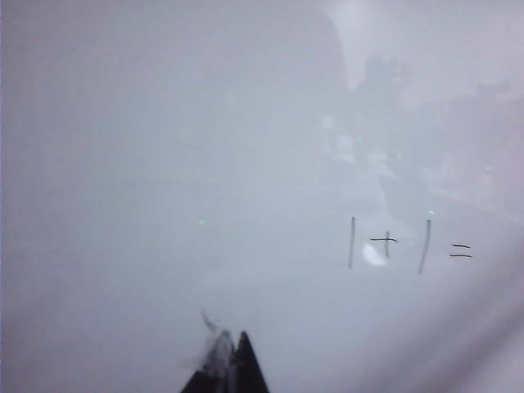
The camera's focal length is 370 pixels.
**Q: lateral offset of the whiteboard @ 164,164 from the end effector's fingertips. [inches] Tell me briefly.**
Just about 4.2in to the left.

**What's the distance to the whiteboard @ 164,164 from the camera position? [inches] Tell me briefly.**
Depth: 15.6in.

**How far must the fingertips go to be at the math problem @ 410,243? [inches] Tell me briefly.**
16.0in away.

